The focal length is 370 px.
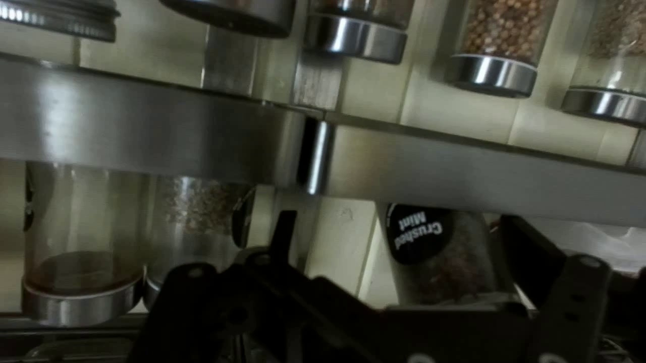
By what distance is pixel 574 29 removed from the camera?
23.5cm

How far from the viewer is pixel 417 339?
2.95 inches

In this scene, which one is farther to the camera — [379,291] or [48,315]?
[379,291]

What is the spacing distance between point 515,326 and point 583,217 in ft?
0.328

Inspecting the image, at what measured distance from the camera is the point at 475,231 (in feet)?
0.470

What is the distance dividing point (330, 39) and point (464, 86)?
0.089 meters

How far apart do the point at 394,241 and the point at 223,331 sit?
0.074m

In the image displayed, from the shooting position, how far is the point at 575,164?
0.503 ft

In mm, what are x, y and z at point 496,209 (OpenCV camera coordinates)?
(67, 10, 146)

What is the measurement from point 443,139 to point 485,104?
0.111 metres

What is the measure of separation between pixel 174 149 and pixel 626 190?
186 mm

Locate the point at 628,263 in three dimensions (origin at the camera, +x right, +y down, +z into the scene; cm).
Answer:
(14.4, 3.8, 17.7)

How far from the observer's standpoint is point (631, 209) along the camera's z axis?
0.169m

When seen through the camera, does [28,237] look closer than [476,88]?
Yes

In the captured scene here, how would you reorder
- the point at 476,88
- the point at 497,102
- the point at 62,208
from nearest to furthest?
1. the point at 62,208
2. the point at 476,88
3. the point at 497,102

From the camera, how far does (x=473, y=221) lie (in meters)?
0.146

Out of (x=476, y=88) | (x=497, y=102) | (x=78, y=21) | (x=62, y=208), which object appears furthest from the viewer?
(x=497, y=102)

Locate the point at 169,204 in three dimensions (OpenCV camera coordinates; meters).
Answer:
(-0.065, 0.009, 0.153)

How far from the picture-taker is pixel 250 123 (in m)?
0.109

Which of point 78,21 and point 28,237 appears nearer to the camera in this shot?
point 78,21

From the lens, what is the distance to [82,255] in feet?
0.476

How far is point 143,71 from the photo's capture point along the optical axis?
17.1 cm

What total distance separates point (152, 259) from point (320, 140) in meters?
0.097
